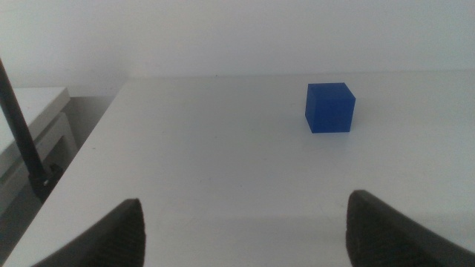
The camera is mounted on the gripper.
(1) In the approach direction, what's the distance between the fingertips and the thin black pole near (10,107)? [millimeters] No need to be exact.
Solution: 296 millimetres
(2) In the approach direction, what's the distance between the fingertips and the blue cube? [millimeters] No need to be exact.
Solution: 322 millimetres
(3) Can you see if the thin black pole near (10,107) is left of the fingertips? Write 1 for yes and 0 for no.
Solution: 1
